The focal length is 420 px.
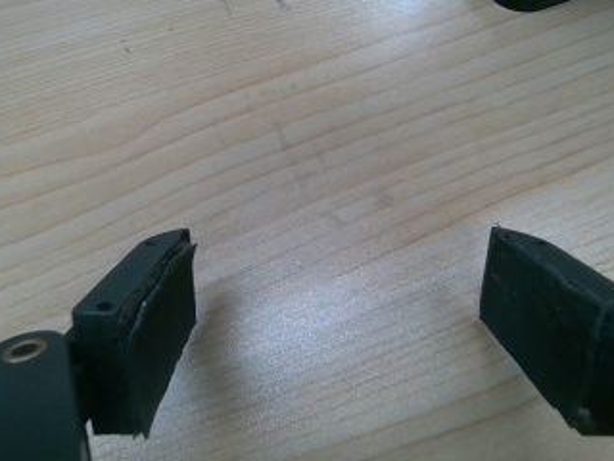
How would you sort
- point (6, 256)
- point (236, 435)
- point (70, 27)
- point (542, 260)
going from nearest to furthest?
point (542, 260), point (236, 435), point (6, 256), point (70, 27)

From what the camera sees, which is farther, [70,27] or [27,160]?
[70,27]

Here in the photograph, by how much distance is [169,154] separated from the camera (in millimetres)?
136

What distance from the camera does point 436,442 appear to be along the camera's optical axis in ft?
0.322

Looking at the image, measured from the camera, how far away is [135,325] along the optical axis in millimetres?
67

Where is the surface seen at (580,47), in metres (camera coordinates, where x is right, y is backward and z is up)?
(0.097, -0.150, 0.065)

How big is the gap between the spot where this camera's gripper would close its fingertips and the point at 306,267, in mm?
8

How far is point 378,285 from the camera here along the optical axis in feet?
0.378

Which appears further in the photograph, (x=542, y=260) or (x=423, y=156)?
(x=423, y=156)

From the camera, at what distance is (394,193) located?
127mm

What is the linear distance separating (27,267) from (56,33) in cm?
10.2

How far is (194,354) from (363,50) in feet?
0.391

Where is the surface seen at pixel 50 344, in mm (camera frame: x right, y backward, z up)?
(-39, -62, -18)

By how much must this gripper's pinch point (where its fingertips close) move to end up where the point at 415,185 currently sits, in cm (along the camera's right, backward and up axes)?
(2.7, -1.5, 2.1)

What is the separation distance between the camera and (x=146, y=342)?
7.0 centimetres

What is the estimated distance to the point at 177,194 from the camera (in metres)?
0.130

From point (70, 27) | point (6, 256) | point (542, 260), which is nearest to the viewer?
point (542, 260)

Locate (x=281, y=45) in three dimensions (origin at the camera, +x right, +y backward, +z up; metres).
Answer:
(-0.010, -0.156, 0.070)

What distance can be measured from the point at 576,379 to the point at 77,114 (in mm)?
161

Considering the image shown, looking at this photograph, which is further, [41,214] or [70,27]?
[70,27]

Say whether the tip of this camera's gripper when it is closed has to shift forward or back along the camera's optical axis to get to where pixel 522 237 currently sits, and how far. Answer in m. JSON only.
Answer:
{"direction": "back", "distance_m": 0.032}

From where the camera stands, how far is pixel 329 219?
0.124 m

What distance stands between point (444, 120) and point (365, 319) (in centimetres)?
7.2

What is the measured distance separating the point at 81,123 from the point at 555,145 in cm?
15.8

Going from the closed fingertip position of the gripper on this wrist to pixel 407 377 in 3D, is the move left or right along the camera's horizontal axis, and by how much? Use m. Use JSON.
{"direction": "right", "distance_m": 0.019}

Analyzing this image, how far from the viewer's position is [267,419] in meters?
0.102

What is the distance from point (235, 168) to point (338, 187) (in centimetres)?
3.4
